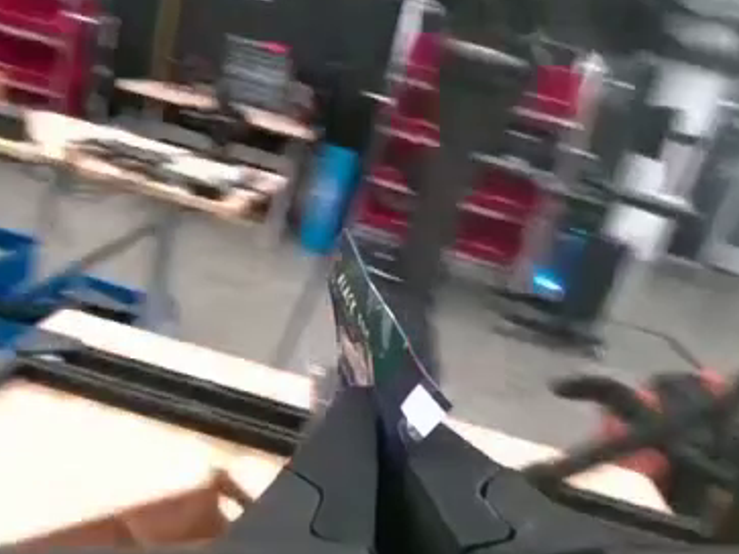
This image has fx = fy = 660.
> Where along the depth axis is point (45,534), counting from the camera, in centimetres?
Roughly 39.8 cm
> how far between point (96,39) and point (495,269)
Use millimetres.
Roughly 3128 mm
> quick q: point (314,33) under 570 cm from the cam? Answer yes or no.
Yes
